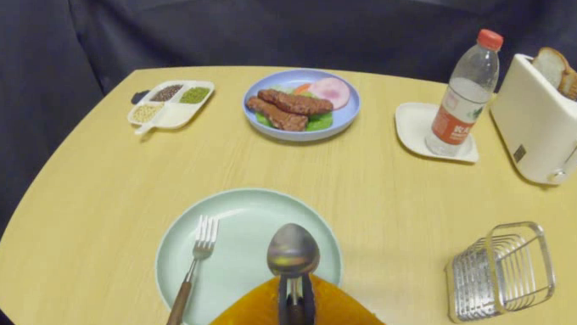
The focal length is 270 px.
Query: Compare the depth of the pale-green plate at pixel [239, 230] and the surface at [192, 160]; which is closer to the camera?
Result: the pale-green plate at pixel [239, 230]
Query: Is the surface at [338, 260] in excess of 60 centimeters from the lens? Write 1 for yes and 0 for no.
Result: 0
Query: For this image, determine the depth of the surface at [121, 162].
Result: 41.8 centimeters
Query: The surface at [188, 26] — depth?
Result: 63.3 centimeters
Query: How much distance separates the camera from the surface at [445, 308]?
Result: 23.0 centimeters
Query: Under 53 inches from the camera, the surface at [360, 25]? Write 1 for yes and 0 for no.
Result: 1
